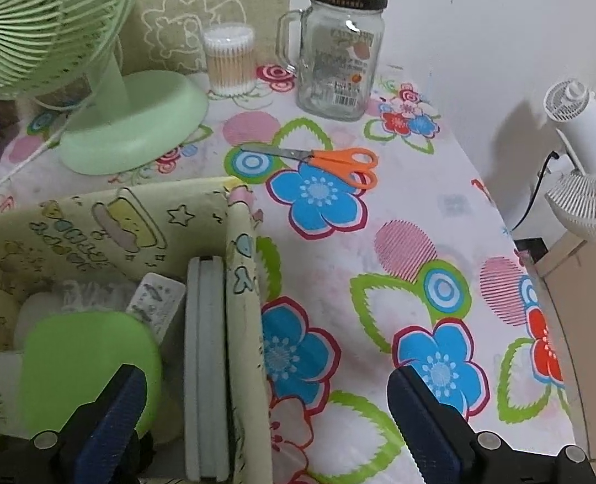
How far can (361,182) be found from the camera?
0.295m

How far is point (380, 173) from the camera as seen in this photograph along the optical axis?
11.93 inches

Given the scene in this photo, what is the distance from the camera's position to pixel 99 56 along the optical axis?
0.185 m

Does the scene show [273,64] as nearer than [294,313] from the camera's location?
No

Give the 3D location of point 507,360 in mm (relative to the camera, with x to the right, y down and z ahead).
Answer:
(164, 85, 214)

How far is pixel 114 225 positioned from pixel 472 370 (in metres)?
0.250

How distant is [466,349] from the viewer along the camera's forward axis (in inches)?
8.59

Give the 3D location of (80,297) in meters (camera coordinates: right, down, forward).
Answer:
(-0.138, 0.032, 0.182)

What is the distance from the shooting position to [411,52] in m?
0.429

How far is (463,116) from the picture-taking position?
54.8cm

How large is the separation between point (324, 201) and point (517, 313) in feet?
0.623

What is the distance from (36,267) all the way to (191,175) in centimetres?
15.5

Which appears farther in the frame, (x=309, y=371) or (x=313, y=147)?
(x=313, y=147)

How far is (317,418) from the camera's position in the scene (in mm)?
188

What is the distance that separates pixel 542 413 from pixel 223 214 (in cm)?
27.5

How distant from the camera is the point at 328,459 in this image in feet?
0.571

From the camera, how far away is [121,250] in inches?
7.00

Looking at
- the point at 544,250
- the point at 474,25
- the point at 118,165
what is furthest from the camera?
the point at 544,250

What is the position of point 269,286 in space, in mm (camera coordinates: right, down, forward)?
(-20, 31, 235)

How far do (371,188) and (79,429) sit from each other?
273mm

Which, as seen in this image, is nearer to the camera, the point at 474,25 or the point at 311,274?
the point at 311,274

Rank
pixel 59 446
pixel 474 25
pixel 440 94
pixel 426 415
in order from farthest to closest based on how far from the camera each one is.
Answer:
pixel 440 94 > pixel 474 25 > pixel 426 415 > pixel 59 446

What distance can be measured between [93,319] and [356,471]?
17.7 cm
